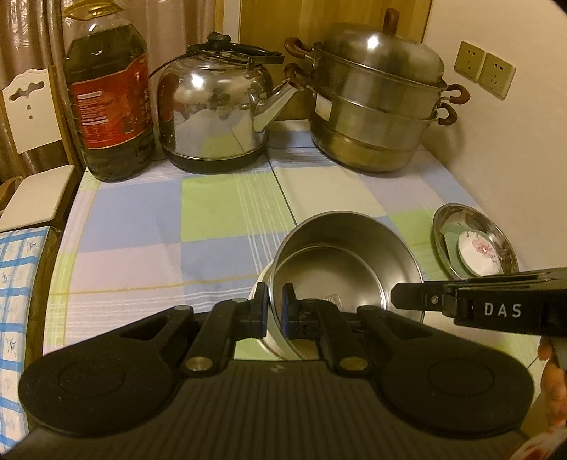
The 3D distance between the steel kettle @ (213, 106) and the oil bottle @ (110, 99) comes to eighteen centimetres.
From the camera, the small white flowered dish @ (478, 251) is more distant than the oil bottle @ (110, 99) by six centimetres.
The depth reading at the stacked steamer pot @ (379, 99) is forty centimetres.
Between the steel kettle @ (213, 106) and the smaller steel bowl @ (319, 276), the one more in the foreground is the smaller steel bowl.
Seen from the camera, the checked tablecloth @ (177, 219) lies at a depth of thirty-nine centimetres.
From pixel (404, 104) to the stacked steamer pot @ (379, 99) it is five centimetres.
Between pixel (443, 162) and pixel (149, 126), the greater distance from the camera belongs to pixel (443, 162).
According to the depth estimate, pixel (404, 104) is thirty-nine centimetres from the camera.
